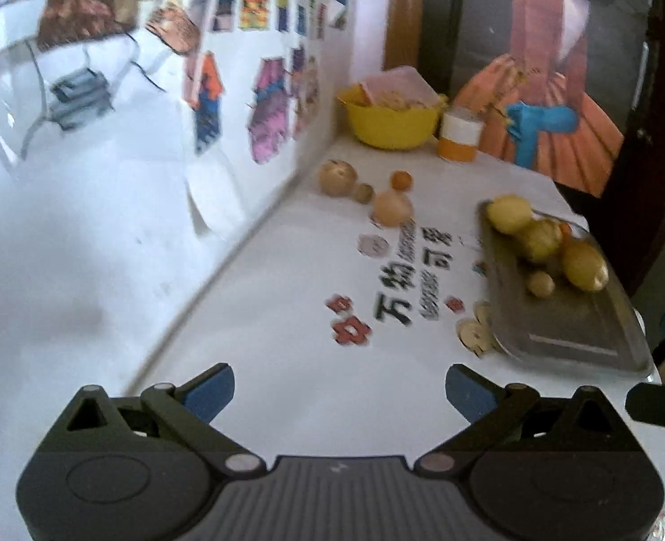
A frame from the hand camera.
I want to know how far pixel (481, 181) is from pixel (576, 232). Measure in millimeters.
~198 millimeters

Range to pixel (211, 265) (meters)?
~0.296 meters

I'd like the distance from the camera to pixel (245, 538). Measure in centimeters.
~3.5 centimeters

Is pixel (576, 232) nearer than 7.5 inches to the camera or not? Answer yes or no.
No

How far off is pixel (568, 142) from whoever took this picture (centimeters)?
~76.6 centimeters

